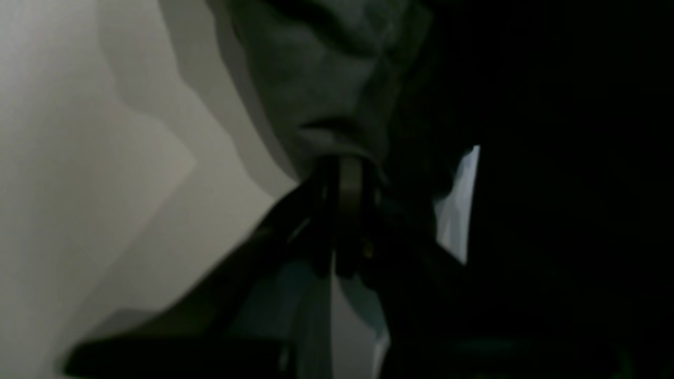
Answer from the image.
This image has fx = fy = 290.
Question: Need the farther of the spot at [14, 55] and the spot at [213, 43] from the camera. Answer in JSON.
Answer: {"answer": "spot at [213, 43]"}

Question: Estimate how far from the lens the spot at [226, 38] is. Report lengths in meters. Round it. Answer in JSON.
Answer: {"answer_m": 0.10}

Question: What is the distance between the camera and the spot at [12, 238] in meters? Round it. Answer in JSON.
Answer: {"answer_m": 0.06}

